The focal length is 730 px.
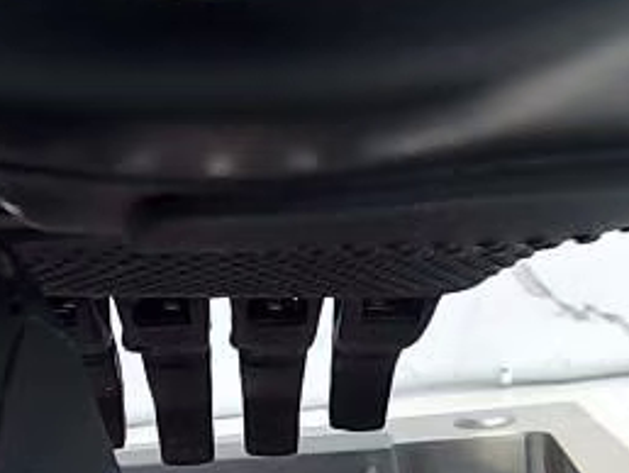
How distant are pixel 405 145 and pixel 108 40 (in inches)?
0.95

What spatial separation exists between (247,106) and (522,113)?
2.1cm

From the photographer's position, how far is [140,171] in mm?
59

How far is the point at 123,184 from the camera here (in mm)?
61

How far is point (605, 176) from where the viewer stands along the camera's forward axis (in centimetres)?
6.7

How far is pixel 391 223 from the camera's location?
7.0cm

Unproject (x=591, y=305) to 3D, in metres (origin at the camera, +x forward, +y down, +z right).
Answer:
(0.477, 0.045, 0.171)

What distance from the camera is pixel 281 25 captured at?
5.4cm

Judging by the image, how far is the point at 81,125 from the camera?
0.06m

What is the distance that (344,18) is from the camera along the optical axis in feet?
0.18

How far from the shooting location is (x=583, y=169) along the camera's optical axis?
67 millimetres

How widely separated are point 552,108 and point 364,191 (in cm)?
1.6

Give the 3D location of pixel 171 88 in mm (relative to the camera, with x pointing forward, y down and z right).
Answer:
(55, -11, -10)

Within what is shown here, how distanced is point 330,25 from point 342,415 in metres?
0.12

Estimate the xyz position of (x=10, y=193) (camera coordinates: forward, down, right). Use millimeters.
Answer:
(61, -4, -25)

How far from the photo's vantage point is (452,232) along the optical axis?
0.242ft
